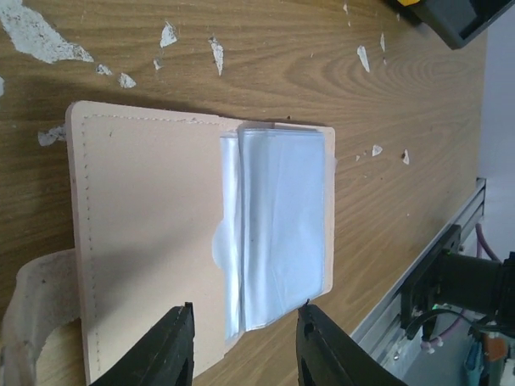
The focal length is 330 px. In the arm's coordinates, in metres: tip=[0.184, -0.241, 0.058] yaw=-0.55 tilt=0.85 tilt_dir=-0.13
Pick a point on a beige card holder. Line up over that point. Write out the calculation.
Beige card holder: at (146, 171)
Going straight down, the gripper lands at: (167, 290)
Error right in the image ≈ -0.007 m
Error up in the image ≈ 0.044 m
Image right, in the arm's axes = (cos(yaw), sin(yaw)) = (cos(-0.55), sin(-0.55)) = (0.853, -0.523)
Image up, in the arm's axes = (-sin(yaw), cos(yaw)) = (0.523, 0.853)
Move = error right × image right + error up × image up = -0.007 × (0.853, -0.523) + 0.044 × (0.523, 0.853) = (0.017, 0.041) m
Target = tip + move = (0.184, -0.241) + (0.017, 0.041) = (0.201, -0.200) m
Distance to move = √(0.017² + 0.041²) = 0.044 m
Lined up before the move (within 0.02 m)? 0.044 ≥ 0.02, so no
